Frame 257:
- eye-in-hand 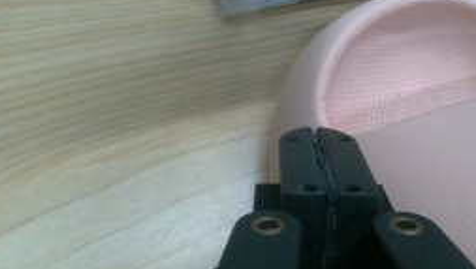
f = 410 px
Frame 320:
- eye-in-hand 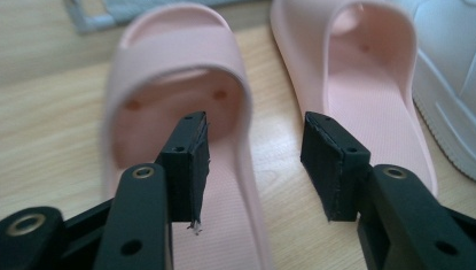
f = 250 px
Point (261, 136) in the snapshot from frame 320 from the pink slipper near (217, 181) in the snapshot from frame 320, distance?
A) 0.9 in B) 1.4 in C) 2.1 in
C

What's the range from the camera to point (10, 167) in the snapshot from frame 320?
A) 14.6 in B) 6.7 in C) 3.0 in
B

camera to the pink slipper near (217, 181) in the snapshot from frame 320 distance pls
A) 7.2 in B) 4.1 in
A

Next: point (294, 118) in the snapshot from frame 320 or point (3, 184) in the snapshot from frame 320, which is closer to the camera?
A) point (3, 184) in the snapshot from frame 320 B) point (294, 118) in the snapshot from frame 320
A

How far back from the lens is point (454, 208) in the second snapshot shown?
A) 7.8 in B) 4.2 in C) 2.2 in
A

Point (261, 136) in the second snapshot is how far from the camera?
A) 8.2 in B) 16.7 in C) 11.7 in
A

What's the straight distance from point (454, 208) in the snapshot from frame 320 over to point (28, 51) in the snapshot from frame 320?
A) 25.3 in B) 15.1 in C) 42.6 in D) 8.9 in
B

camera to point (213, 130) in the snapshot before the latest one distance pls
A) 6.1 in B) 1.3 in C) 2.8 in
A

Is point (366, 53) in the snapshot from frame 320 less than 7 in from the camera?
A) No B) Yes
A

